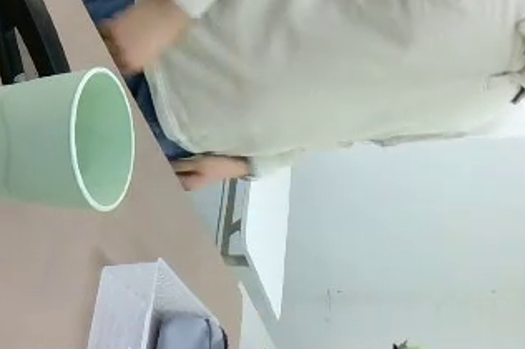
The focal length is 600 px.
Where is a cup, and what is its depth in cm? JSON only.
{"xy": [12, 142], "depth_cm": 33.5}
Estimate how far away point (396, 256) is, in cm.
380.5
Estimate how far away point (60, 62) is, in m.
0.511
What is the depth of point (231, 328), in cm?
130.3
